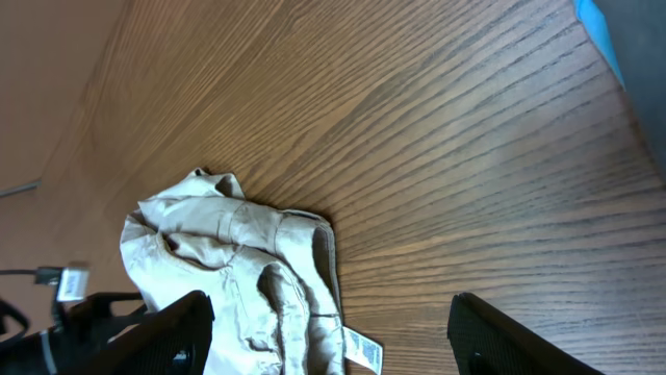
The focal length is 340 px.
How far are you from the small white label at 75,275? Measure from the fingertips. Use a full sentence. The distance from the fingertips to the small white label at 75,275 is 43.2 cm.
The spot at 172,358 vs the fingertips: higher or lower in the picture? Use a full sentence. The spot at 172,358 is lower in the picture.
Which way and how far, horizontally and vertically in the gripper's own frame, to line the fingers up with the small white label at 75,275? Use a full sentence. The sideways and vertical offset from the gripper's axis to the small white label at 75,275 is 30.3 cm left and 18.9 cm down.
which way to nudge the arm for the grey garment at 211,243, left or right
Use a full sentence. Relative to my fingers, the grey garment at 211,243 is on my left.
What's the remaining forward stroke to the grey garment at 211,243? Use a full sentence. Along where the gripper points, the separation between its tips and the grey garment at 211,243 is 20.4 cm.
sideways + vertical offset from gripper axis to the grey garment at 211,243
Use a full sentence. In the gripper's frame, pointing the fingers straight at the grey garment at 211,243 calls for a shift of 11.7 cm left and 11.7 cm down.
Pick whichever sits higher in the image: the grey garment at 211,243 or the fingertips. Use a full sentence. In the image, the grey garment at 211,243 appears higher than the fingertips.
